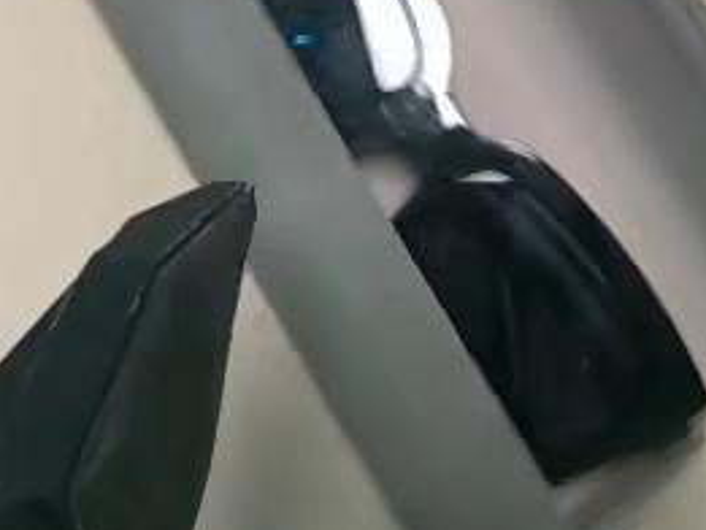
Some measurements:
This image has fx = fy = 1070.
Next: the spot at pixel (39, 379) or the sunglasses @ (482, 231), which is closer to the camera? spot at pixel (39, 379)
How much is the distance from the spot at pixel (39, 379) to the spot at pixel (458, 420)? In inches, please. 4.2
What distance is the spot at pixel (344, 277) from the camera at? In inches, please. 7.4
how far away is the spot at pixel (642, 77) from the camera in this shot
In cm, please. 20.8
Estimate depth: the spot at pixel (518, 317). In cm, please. 19.1
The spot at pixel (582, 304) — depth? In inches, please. 7.6
